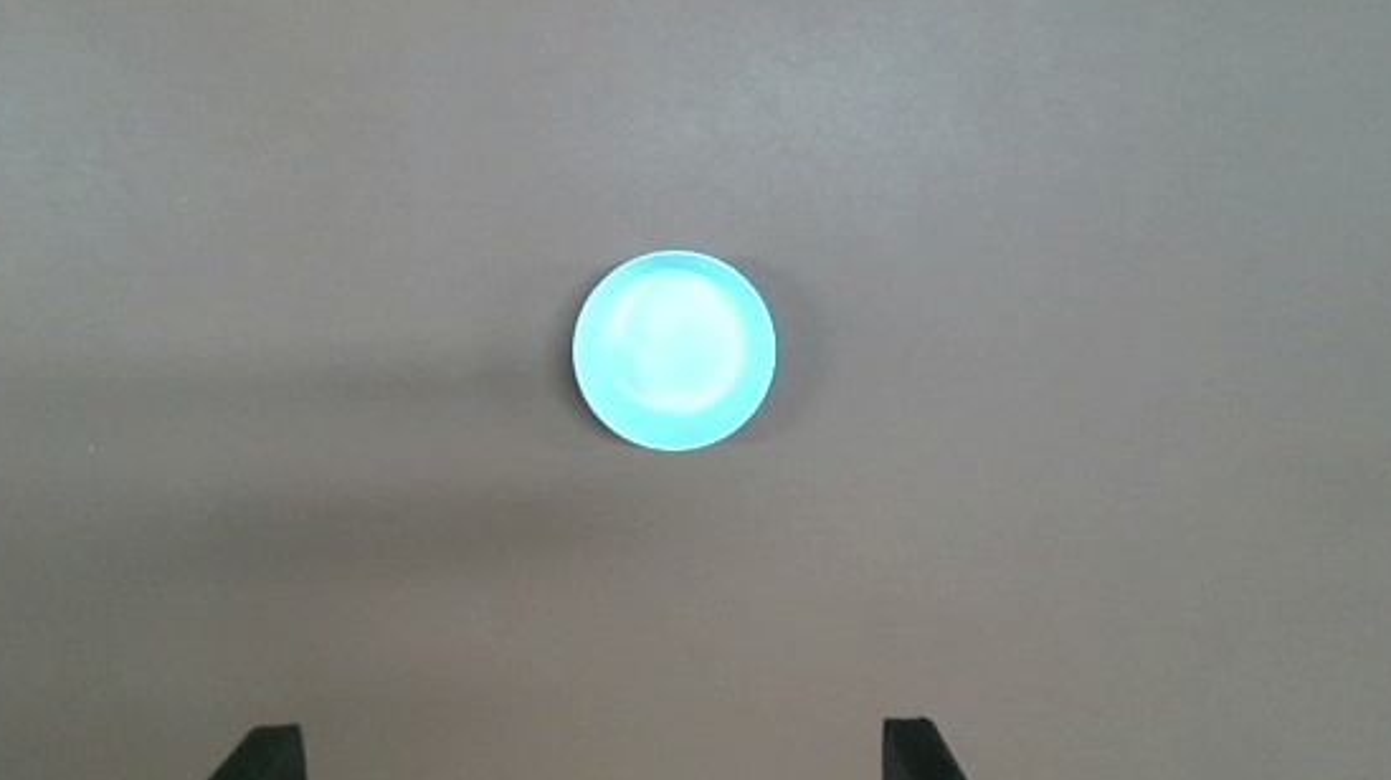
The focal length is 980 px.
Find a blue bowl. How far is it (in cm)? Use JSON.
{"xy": [672, 327], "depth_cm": 59.9}
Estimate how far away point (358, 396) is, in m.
0.621
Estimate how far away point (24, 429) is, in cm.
62.3
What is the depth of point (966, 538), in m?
0.636
